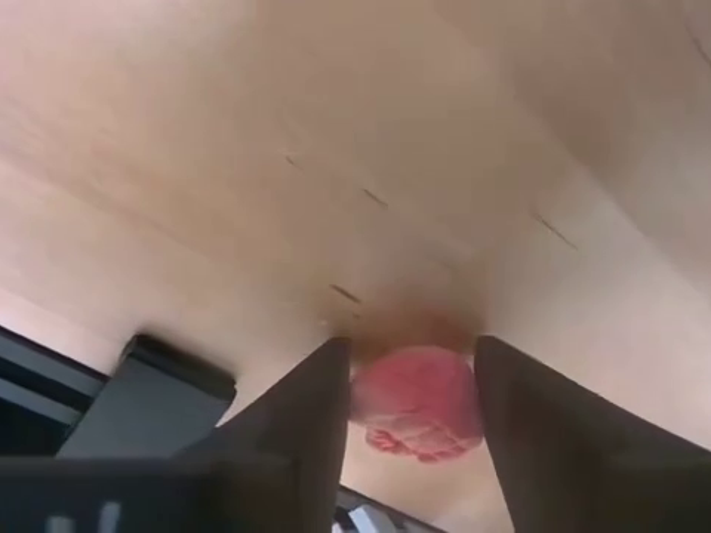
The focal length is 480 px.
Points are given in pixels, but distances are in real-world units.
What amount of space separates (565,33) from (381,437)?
8.3 cm

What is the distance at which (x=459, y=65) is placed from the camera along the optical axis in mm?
77

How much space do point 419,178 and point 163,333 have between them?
0.059m

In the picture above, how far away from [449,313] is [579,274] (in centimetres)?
2.9

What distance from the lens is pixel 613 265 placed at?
99mm

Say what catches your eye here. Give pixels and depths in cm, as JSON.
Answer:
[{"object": "black frame rail", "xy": [139, 393], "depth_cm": 10.1}]

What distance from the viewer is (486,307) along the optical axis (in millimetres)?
102

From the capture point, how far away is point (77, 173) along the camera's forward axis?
82mm

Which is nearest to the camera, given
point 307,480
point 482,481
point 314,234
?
point 307,480

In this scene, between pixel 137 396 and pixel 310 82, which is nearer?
pixel 310 82

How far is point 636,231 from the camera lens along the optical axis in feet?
0.312

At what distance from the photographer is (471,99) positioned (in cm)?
8.0

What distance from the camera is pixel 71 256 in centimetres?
8.8

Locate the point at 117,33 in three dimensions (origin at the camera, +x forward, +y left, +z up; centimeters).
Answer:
(7.2, 3.5, 3.5)

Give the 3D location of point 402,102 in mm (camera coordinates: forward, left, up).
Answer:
(79, -8, 27)

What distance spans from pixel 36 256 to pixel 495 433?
9.1 cm

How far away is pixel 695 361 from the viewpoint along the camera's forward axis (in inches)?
4.54

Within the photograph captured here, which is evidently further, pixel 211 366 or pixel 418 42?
pixel 211 366
